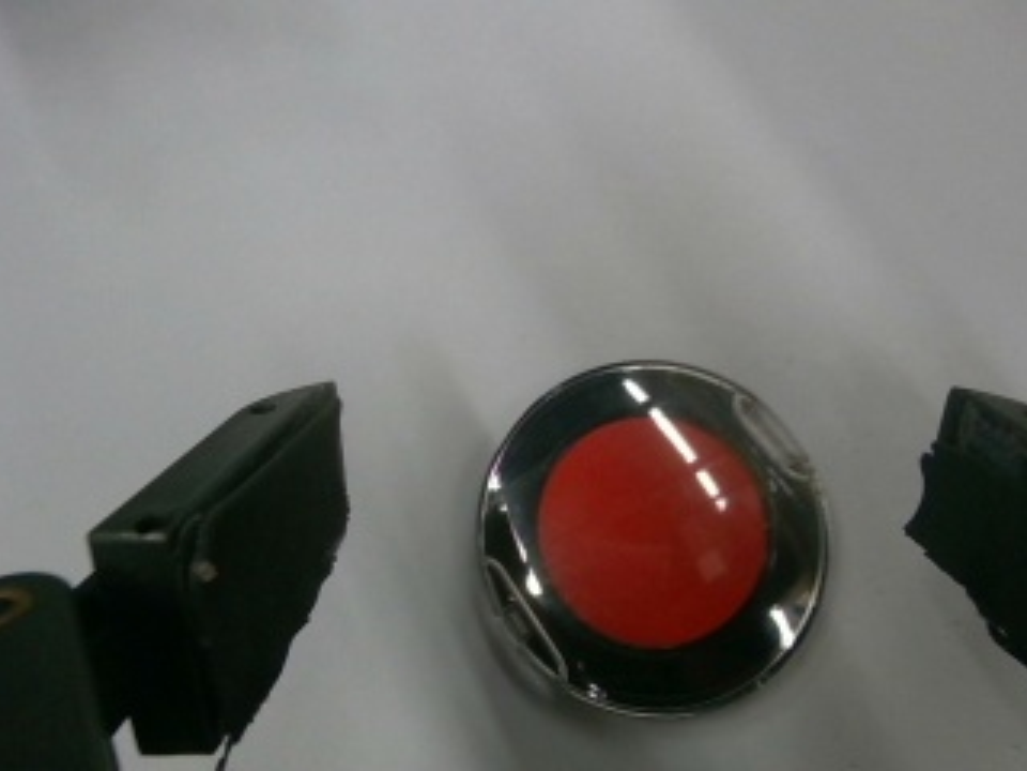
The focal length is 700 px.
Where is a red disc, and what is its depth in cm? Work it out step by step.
Location: (653, 522)
Edge pixels: (653, 412), (653, 647)
Span in the image = 647 - 412 = 235 px
True span ~ 4.1 cm
Depth = focal length * true span / span in the image = 700 * 4.1 / 235 = 12.2 cm
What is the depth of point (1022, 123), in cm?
16.0
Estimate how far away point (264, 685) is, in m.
0.072
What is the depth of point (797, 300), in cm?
14.6
